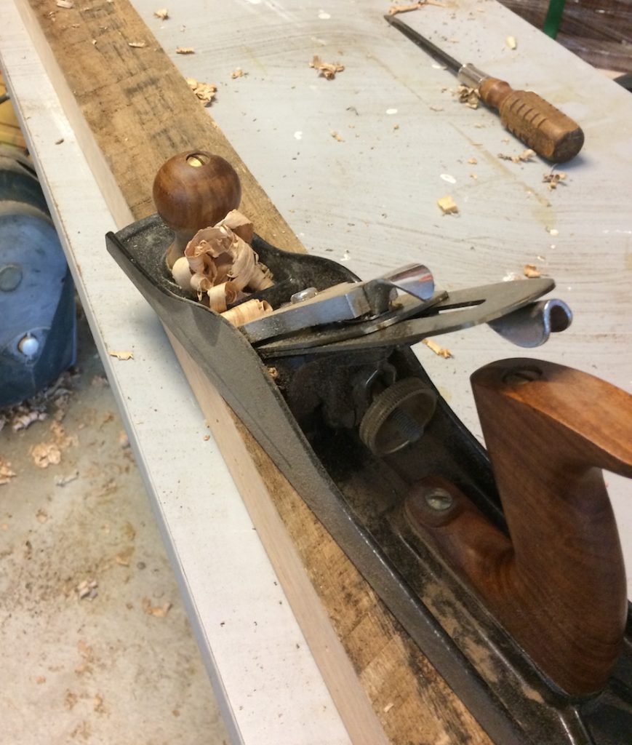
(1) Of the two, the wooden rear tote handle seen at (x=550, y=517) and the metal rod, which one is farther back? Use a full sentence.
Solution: Comparing how far the wooden rear tote handle seen at (x=550, y=517) and the metal rod are from the camera, the farther is the metal rod.
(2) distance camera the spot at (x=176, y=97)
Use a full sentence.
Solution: The distance from the camera to the spot at (x=176, y=97) is 600 mm.
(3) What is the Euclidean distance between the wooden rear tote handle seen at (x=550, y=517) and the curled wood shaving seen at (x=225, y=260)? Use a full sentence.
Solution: The actual distance between the wooden rear tote handle seen at (x=550, y=517) and the curled wood shaving seen at (x=225, y=260) is close to 187 mm.
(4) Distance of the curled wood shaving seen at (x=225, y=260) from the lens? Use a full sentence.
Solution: The z-distance from the camera to the curled wood shaving seen at (x=225, y=260) is 452 mm.
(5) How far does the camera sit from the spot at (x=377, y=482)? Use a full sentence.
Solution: The camera sees the spot at (x=377, y=482) at a depth of 431 mm.
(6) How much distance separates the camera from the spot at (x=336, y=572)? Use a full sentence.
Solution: Along the camera's viewing axis, the spot at (x=336, y=572) is 415 mm out.
